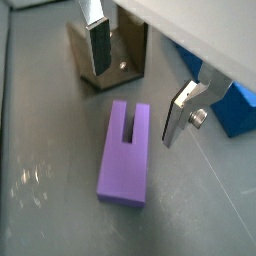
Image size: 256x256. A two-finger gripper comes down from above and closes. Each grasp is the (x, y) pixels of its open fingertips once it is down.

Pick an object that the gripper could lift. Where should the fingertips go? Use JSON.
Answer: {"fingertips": [[98, 147], [155, 156]]}

